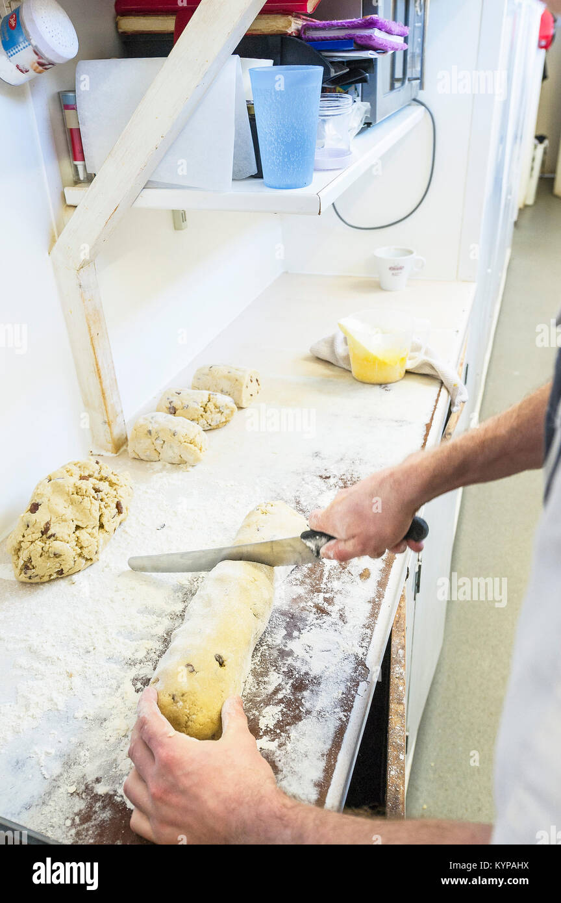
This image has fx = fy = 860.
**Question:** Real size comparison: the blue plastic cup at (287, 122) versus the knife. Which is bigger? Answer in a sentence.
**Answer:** Taking the blue plastic cup at (287, 122) and the knife at their real sizes, the bigger is the knife.

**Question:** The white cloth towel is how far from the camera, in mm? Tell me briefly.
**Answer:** The white cloth towel sits 1390 millimetres from the camera.

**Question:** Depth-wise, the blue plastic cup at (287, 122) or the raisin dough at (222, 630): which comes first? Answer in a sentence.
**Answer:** Weighing the blue plastic cup at (287, 122) against the raisin dough at (222, 630) for camera distance, the nearer is the raisin dough.

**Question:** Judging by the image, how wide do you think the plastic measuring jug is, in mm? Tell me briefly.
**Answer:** Edge to edge, the plastic measuring jug spans 120 millimetres.

